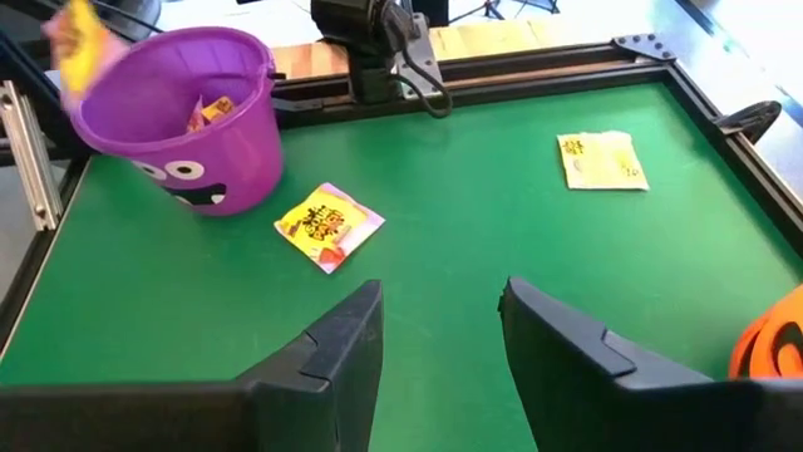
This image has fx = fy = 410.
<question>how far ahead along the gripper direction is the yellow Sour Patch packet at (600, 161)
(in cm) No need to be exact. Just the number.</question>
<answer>34</answer>
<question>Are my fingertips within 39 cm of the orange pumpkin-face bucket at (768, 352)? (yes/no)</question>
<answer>Yes</answer>
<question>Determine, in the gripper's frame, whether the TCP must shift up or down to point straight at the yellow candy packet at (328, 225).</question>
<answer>down</answer>
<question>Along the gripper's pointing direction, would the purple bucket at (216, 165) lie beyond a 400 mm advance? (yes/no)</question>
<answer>No</answer>
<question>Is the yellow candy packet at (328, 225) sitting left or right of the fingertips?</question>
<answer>left</answer>
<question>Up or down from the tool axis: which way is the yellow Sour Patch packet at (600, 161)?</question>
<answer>down</answer>
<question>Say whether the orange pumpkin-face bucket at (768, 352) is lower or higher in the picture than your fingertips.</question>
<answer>Lower</answer>
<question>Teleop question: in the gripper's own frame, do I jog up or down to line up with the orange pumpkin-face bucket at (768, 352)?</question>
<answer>down</answer>
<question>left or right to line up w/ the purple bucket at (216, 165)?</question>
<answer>left</answer>
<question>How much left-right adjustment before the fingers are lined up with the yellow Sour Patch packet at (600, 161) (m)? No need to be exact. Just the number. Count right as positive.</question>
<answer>0.20</answer>
